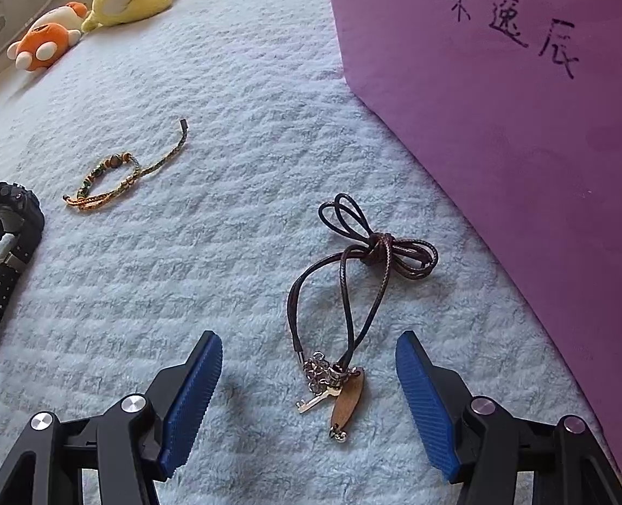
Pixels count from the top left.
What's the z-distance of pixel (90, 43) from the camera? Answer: 14.5 inches
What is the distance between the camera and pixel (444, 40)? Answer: 3.4 inches
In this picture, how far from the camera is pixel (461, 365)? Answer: 4.4 inches
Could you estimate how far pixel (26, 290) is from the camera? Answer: 6.0 inches
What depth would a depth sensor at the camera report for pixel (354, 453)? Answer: 4.0 inches
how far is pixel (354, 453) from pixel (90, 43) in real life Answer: 24.1 inches
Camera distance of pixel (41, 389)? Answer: 4.8 inches
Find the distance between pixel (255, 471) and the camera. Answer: 4.0 inches
